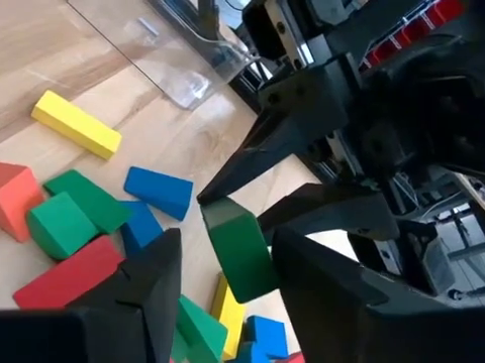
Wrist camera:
Operator: Splitting the photo down the middle, which half would be safe to throw away if the green block near column 105, row 211 is needed, right or left?
Robot: right
Operator: Which way, left or right, should a helper shove the blue square block near column 140, row 230, as seen by the camera, so the gap between it and the gripper shrinks?
Robot: right
